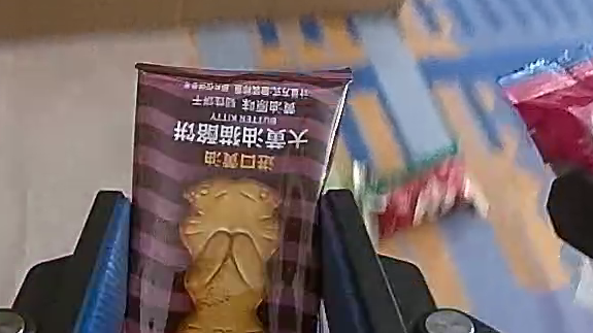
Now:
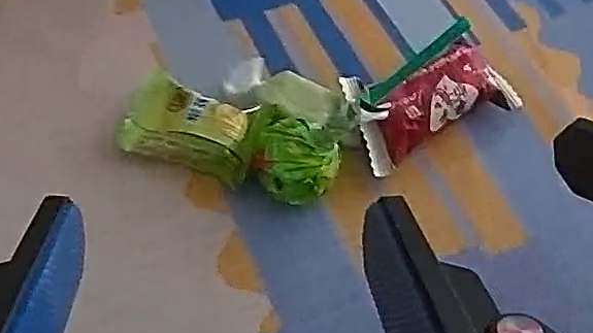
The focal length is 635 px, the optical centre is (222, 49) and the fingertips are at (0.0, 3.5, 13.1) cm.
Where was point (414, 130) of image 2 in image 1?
[401, 218]
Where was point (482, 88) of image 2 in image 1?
[458, 196]
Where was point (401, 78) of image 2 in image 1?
[399, 177]
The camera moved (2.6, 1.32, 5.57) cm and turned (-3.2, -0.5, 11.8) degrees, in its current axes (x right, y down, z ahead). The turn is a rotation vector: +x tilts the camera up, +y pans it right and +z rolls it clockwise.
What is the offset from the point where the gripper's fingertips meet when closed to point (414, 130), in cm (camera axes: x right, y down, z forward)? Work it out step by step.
In image 1: (401, 218)
Lens distortion: too large to triangulate
Depth by eye: about 18.9 cm
Right of the camera: about 5.9 cm
Down from the camera: about 2.5 cm
From the fingertips = (right, down, depth) - fingertips = (5.9, 2.5, 18.9) - (0.0, 3.5, 13.1) = (5.9, -1.0, 5.8) cm
Between the fingers? no
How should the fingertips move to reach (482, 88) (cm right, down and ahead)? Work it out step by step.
In image 1: (458, 196)
Lens distortion: too large to triangulate
Depth by eye: about 19.7 cm
Right of the camera: about 8.6 cm
Down from the camera: about 1.3 cm
From the fingertips = (right, down, depth) - fingertips = (8.6, 1.3, 19.7) - (0.0, 3.5, 13.1) = (8.6, -2.2, 6.6) cm
Between the fingers? no
